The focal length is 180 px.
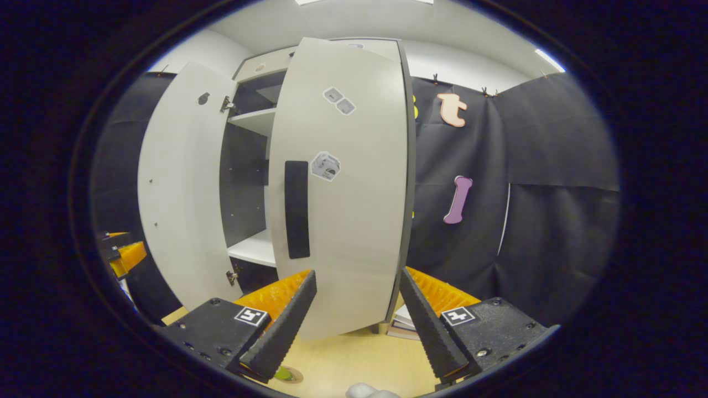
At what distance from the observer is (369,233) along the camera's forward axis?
34.5 cm

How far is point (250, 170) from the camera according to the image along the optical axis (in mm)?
588

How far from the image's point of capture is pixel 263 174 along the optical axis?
0.664 meters

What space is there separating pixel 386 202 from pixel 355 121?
0.187 m

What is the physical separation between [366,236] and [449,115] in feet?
3.179

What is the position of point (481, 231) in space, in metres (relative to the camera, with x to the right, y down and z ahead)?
(0.741, 0.190, 0.831)

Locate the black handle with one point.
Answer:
[296, 210]

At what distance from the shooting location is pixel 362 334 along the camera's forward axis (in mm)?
449

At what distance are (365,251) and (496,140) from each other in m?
1.055

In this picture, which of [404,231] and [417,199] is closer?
[404,231]

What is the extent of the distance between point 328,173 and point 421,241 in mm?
808

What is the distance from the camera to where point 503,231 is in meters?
0.765

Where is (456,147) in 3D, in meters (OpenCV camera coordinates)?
(0.565, -0.352, 0.828)

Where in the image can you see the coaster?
(287, 375)

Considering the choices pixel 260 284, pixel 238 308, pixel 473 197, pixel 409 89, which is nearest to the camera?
pixel 238 308

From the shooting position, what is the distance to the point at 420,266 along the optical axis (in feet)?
3.088

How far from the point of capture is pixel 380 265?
0.367 m

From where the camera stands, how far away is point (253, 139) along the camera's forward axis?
559 millimetres
